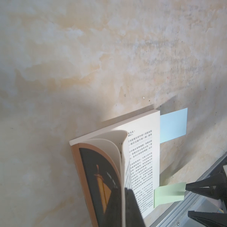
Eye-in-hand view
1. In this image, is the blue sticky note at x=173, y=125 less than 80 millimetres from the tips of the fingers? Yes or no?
No
